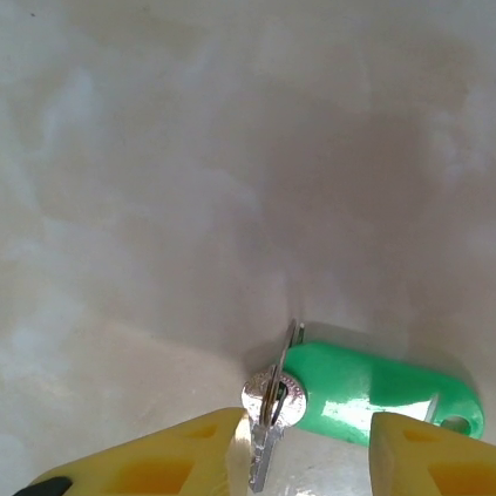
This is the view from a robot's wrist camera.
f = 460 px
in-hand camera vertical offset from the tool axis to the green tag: 3 mm up
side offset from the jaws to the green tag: 9 mm right
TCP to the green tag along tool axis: 11 mm
